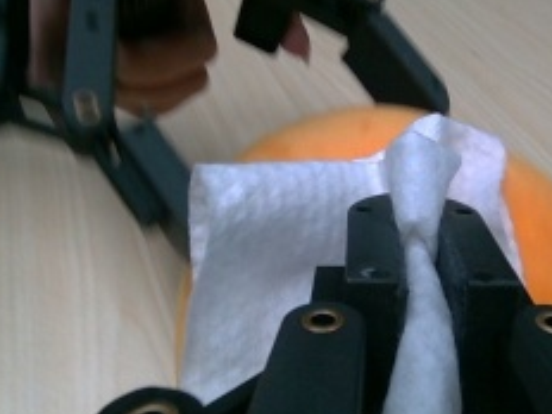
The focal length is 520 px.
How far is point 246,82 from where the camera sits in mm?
352

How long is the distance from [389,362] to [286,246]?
0.126 feet

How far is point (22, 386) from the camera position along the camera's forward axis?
0.21m

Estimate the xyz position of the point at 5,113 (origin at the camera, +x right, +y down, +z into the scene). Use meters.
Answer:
(-0.059, -0.021, 0.126)

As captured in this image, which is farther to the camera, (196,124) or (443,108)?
(196,124)

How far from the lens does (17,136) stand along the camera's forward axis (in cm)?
31.4

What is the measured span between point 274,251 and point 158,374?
0.12m

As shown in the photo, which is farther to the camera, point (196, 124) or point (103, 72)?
point (196, 124)

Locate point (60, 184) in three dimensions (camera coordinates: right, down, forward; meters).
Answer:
(-0.109, -0.012, 0.286)

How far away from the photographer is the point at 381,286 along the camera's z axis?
2.80 inches

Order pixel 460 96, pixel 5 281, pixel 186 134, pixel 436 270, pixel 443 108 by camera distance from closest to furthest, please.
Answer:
pixel 436 270, pixel 443 108, pixel 5 281, pixel 186 134, pixel 460 96

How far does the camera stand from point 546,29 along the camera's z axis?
1.338 ft

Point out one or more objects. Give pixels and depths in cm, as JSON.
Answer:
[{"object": "wipe", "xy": [267, 236], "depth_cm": 10.3}]

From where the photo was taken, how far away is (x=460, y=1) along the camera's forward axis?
0.44 m

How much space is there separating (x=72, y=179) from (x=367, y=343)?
0.25 metres

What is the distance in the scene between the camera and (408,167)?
0.325 feet

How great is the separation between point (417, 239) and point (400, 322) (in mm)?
21

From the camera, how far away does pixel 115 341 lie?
219mm
